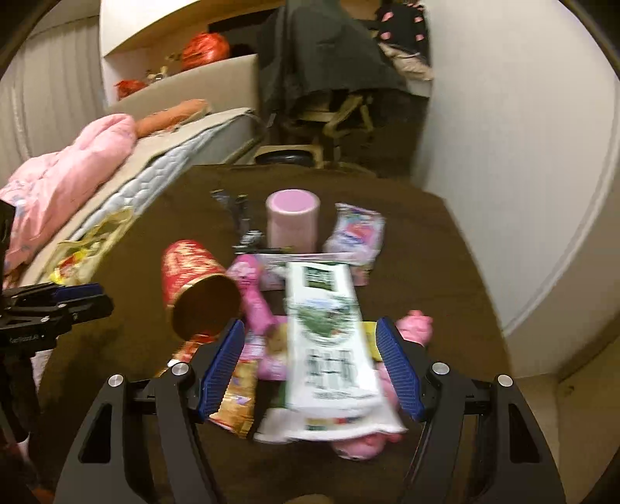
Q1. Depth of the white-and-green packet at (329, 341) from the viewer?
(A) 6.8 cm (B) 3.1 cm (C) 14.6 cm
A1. (C)

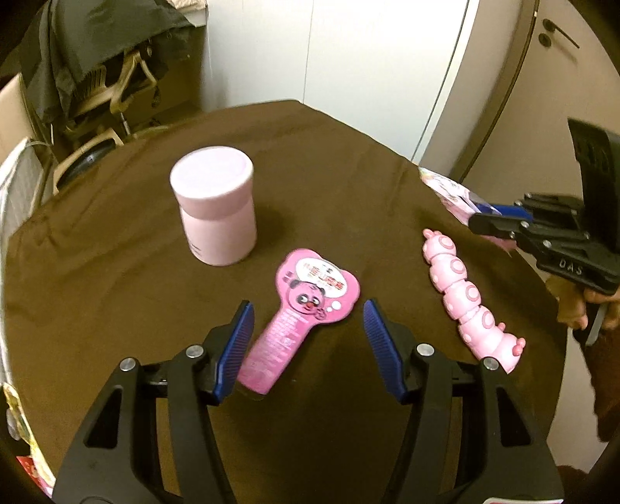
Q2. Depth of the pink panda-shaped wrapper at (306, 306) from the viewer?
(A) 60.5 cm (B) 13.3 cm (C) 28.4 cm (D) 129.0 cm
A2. (B)

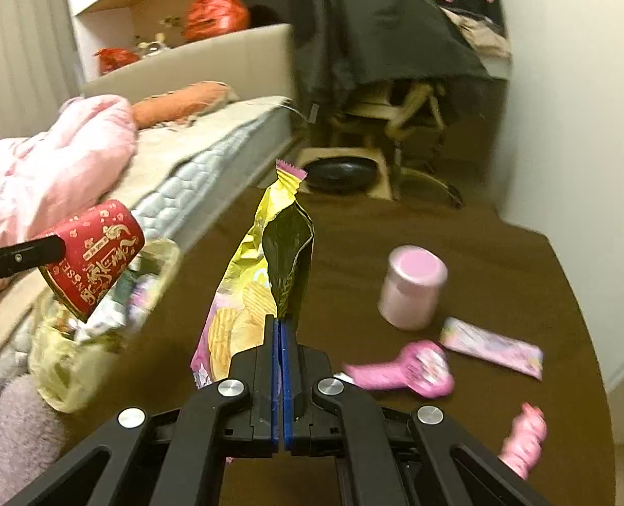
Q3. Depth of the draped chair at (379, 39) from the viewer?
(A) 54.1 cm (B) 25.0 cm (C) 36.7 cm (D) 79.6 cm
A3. (D)

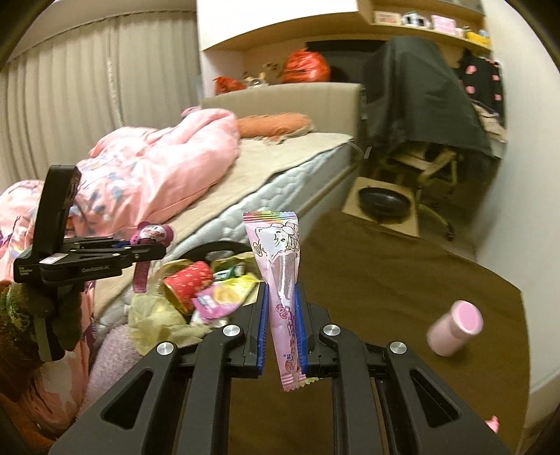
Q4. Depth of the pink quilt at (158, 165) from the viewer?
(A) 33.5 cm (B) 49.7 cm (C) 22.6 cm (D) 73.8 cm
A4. (B)

